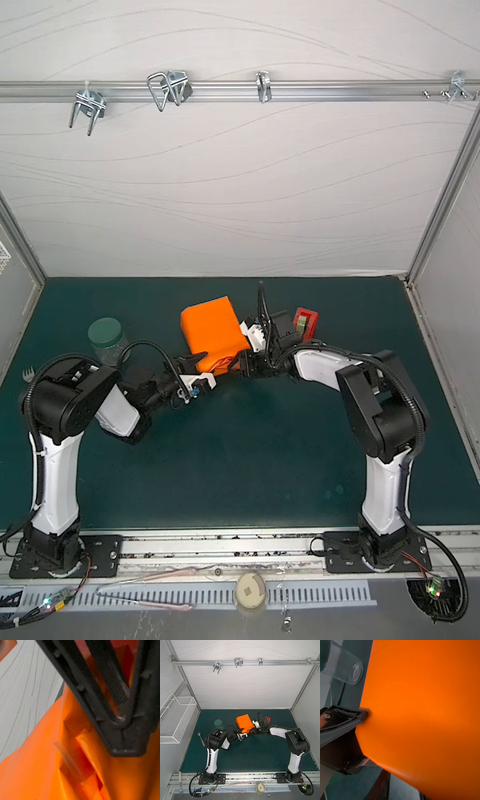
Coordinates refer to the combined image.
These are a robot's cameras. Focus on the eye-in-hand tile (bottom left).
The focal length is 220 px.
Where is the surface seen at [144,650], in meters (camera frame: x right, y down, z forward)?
(0.023, -0.023, 0.080)

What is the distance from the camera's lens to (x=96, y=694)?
9.0cm

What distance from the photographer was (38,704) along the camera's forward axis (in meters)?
0.56

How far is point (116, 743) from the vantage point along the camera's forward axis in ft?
0.30

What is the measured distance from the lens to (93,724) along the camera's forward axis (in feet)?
0.30

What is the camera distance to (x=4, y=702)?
0.52m

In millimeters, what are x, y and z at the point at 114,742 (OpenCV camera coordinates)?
(14, 9, 92)

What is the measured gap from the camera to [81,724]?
100mm

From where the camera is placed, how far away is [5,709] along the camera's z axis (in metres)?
0.52

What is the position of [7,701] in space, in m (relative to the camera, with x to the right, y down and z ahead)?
(-0.174, -0.041, 0.527)

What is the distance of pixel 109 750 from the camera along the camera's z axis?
0.09 m

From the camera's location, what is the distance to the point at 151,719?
3.34 inches
